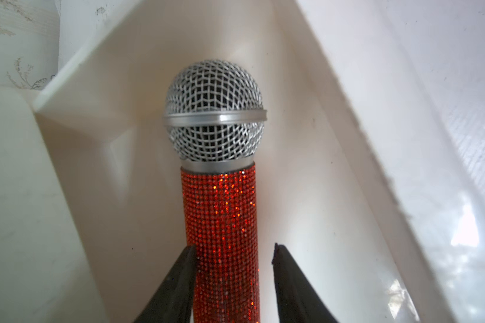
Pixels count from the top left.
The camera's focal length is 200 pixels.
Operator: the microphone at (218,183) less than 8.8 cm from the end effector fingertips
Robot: yes
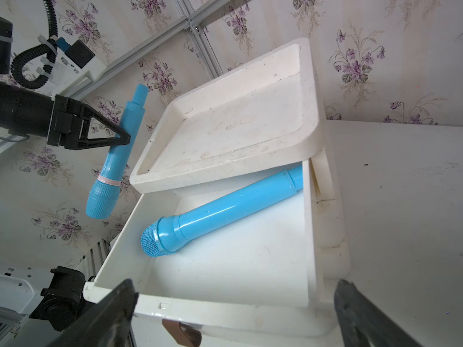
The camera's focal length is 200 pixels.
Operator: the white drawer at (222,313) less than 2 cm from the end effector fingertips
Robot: no
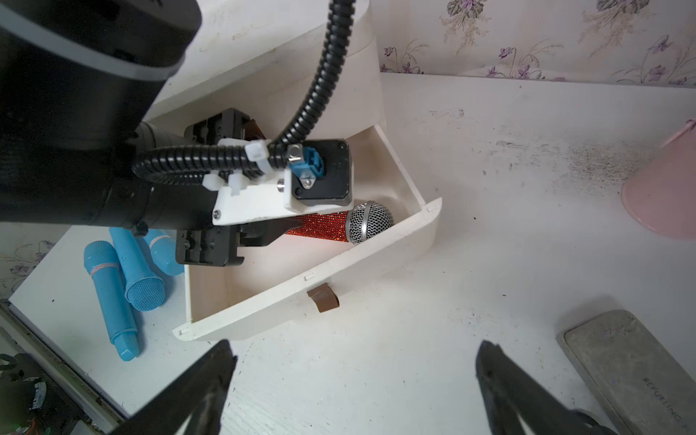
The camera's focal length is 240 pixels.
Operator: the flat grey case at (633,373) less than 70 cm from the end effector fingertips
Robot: yes
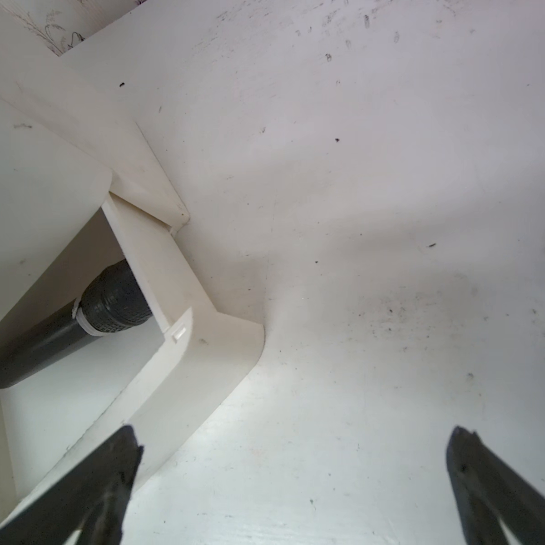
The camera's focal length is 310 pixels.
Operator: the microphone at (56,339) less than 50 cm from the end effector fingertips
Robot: yes
